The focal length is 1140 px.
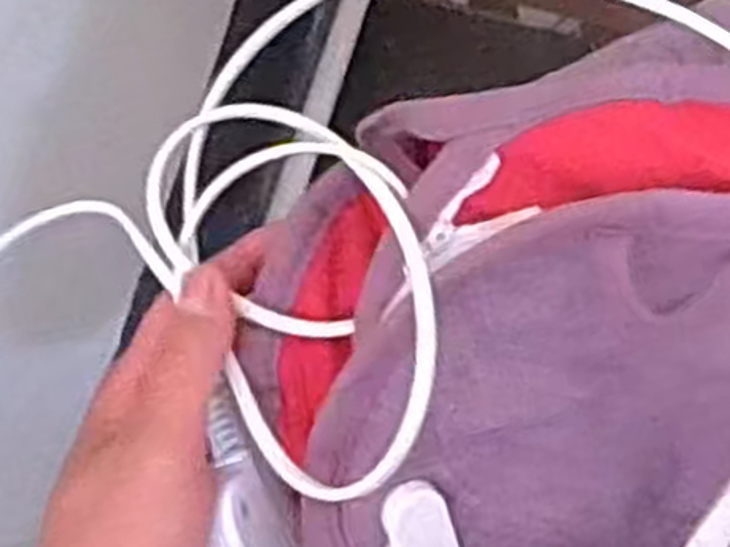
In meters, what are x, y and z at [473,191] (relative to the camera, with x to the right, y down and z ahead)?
(0.033, -0.025, 0.349)

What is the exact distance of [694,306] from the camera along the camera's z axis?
34.2 centimetres

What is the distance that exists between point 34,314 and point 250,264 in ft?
2.013

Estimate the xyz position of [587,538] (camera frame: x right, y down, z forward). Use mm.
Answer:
(71, 84, 365)

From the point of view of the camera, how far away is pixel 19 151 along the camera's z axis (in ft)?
2.930

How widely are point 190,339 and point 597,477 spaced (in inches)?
5.20

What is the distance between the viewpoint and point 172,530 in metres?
0.344

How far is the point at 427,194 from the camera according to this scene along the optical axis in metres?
0.353

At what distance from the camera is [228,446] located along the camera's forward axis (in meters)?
0.369

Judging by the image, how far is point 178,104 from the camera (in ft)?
3.743

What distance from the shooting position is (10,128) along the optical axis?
876 millimetres

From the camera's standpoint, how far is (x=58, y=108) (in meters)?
0.949

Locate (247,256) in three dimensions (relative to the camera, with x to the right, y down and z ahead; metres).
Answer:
(-0.037, -0.006, 0.379)

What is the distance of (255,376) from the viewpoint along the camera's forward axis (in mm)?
370
